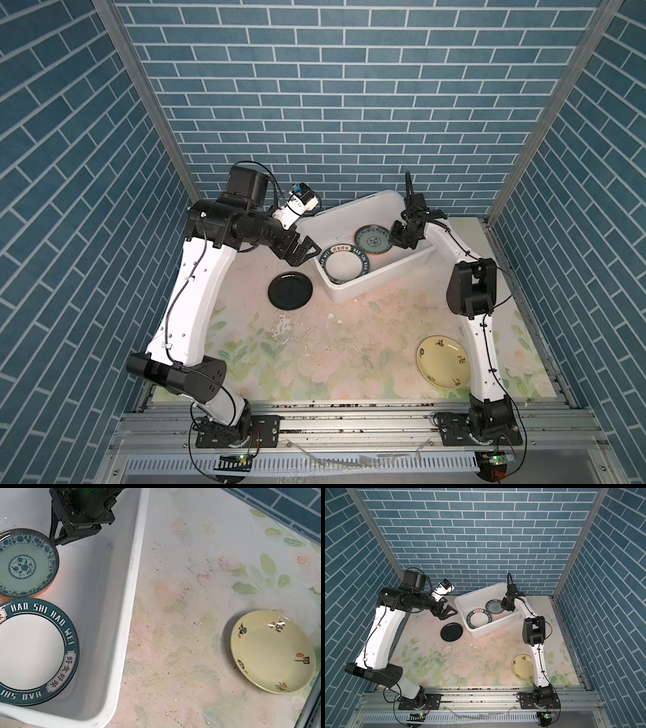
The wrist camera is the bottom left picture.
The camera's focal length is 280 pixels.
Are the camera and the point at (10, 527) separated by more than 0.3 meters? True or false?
True
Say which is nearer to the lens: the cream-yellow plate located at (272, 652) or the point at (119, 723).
point at (119, 723)
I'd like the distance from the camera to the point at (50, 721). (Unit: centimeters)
27.8
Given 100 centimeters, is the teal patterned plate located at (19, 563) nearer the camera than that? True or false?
True
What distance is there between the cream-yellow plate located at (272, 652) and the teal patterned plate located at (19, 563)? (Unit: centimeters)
49.8
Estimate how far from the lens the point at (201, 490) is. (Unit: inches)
29.0
